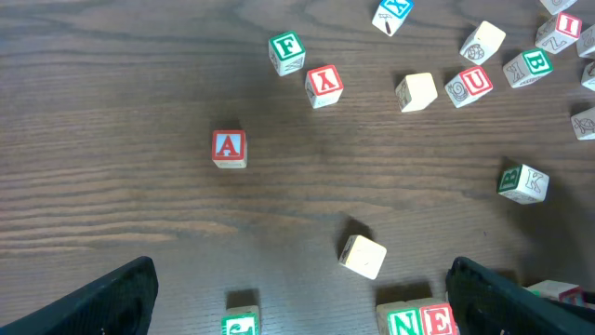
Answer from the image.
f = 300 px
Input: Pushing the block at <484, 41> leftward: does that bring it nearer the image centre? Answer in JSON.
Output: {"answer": "yes"}
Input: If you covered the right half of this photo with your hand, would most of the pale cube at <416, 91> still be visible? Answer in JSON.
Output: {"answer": "no"}
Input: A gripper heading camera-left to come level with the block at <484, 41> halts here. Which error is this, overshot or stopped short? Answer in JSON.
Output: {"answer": "overshot"}
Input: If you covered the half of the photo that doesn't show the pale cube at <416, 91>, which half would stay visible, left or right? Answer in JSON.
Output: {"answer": "right"}
